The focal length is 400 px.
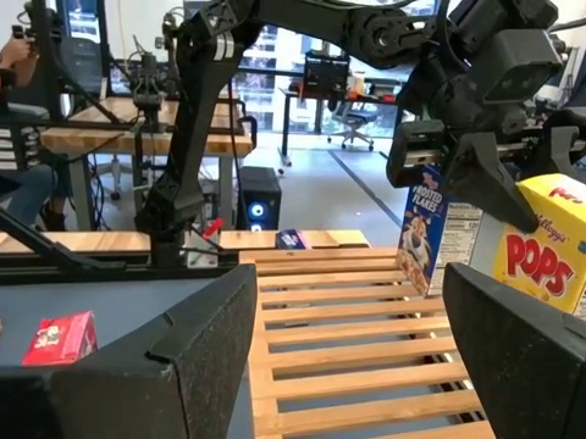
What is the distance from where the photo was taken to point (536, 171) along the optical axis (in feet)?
0.988

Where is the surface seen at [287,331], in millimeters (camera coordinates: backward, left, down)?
(-327, 4, 91)

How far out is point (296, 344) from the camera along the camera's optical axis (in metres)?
0.325

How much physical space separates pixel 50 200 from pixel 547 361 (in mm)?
2228

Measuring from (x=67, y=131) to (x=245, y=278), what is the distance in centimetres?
172.6

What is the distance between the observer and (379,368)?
313 mm

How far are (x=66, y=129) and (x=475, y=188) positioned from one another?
1.661 m

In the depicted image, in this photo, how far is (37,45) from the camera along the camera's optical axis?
1.527 m

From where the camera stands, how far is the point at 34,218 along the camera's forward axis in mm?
1865

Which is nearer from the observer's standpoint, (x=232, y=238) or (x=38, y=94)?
(x=232, y=238)

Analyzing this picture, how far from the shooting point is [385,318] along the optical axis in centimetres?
36.5

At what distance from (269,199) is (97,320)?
5.350 feet

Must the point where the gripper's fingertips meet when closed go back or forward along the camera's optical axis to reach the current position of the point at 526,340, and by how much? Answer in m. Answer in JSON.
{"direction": "back", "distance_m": 0.040}

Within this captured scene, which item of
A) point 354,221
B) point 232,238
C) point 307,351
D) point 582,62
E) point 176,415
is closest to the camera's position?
point 176,415

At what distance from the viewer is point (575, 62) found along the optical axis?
3.423 m

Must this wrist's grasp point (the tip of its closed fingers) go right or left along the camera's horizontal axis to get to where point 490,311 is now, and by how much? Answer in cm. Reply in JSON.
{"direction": "right", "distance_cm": 2.2}

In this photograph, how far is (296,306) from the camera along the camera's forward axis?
0.363m

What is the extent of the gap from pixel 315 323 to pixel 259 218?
1889 millimetres

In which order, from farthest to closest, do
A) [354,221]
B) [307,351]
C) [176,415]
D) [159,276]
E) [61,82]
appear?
1. [354,221]
2. [61,82]
3. [159,276]
4. [307,351]
5. [176,415]

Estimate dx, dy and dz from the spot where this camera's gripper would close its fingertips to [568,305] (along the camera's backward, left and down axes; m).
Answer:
(-0.121, -0.149, 0.035)

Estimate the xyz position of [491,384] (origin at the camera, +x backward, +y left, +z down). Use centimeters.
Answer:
(-8.0, -4.2, 3.5)

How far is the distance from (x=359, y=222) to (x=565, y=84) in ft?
7.780

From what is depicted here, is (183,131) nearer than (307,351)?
No

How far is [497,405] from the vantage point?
0.079 metres

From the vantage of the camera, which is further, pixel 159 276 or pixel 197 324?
pixel 159 276

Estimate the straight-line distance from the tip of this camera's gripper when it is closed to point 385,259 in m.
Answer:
0.348

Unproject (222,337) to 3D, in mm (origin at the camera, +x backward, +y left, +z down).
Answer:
(-80, 14, 23)
